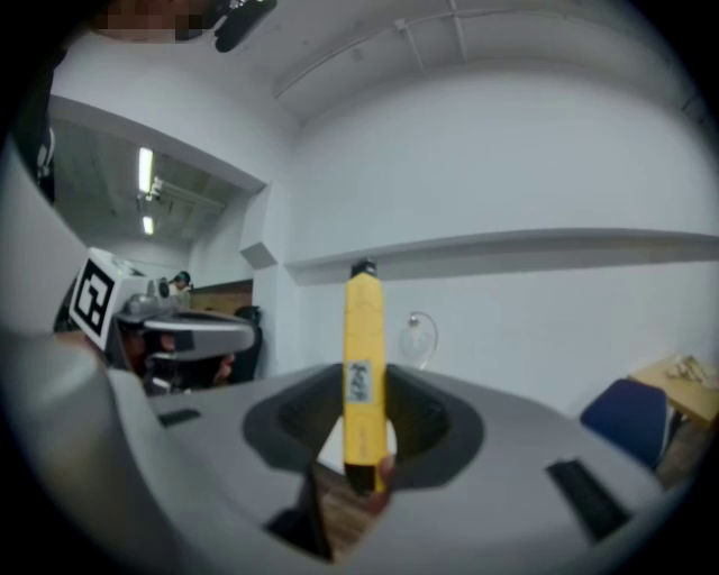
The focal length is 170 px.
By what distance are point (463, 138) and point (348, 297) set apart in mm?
1033

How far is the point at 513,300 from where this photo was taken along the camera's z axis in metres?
0.610

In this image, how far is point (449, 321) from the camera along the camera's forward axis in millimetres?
746

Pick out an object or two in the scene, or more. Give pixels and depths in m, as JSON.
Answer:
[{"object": "knife", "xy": [363, 370], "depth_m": 0.105}]

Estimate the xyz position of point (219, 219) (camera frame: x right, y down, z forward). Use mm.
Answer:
(-2610, -1149, 2436)

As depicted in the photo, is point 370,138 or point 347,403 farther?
point 370,138

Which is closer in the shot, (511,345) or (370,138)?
(511,345)

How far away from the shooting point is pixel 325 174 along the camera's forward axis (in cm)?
104.9

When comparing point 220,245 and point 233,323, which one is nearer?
point 233,323

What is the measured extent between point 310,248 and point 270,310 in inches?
21.56

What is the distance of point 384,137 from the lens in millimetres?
849

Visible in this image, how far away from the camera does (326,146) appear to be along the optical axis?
1.102 m

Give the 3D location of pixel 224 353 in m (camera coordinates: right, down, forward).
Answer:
(-0.123, 0.063, 0.119)

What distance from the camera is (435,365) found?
75.6 cm

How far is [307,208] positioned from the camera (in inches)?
42.84

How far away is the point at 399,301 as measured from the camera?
88.0 centimetres

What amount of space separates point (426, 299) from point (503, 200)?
0.569m

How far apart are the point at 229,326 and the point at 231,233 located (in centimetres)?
260.1
